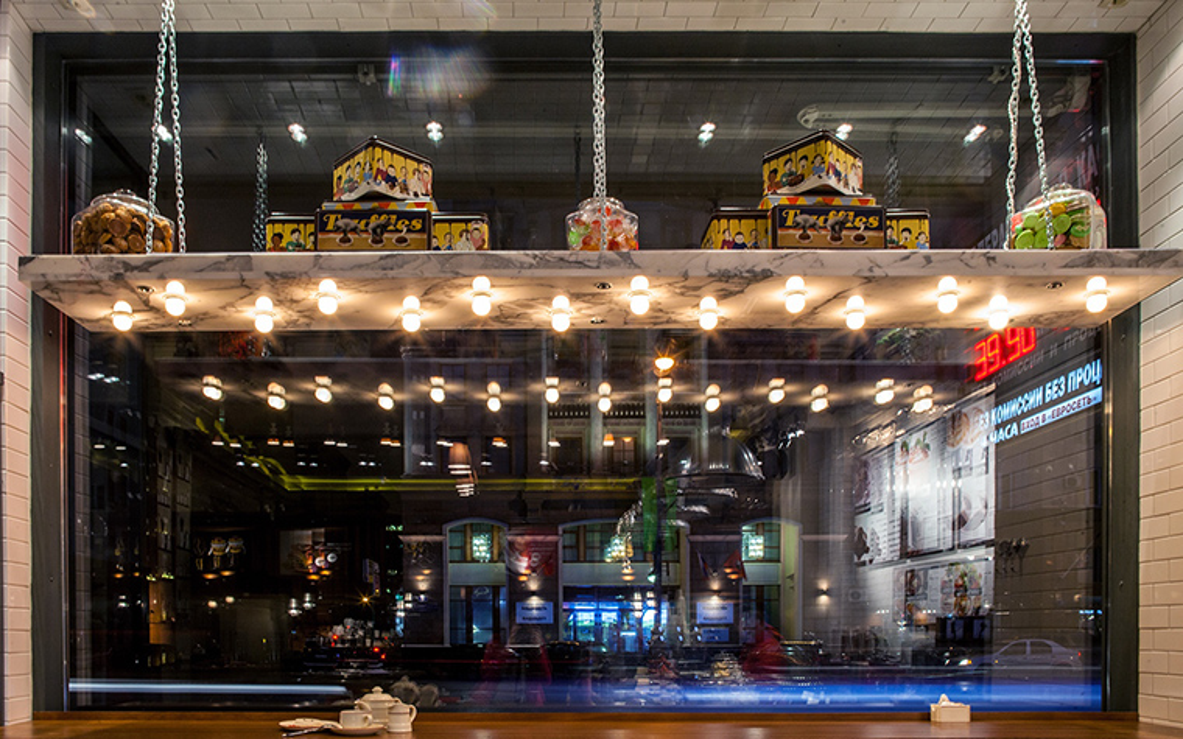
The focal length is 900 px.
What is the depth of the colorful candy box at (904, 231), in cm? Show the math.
Edges: (886, 229), (929, 229)
Actual size ≈ 13.8 cm
Size in pixels = 929 - 886 = 43 px
Distance = focal length × actual size / size in pixels = 900 × 13.8 / 43 = 288.8 cm
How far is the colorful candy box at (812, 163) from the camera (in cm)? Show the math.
Edges: (761, 163), (862, 162)
Actual size ≈ 31.3 cm
Size in pixels = √((862 - 761)² + (163 - 162)²) = 101 px
Distance = focal length × actual size / size in pixels = 900 × 31.3 / 101 = 278.9 cm
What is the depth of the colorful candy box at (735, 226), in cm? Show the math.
Edges: (701, 240), (770, 239)
Actual size ≈ 21.6 cm
Size in pixels = √((770 - 701)² + (240 - 239)²) = 69 px
Distance = focal length × actual size / size in pixels = 900 × 21.6 / 69 = 281.7 cm
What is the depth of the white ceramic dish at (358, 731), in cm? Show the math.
Edges: (329, 730), (386, 729)
Actual size ≈ 17.6 cm
Size in pixels = √((386 - 329)² + (730 - 729)²) = 57 px
Distance = focal length × actual size / size in pixels = 900 × 17.6 / 57 = 277.9 cm
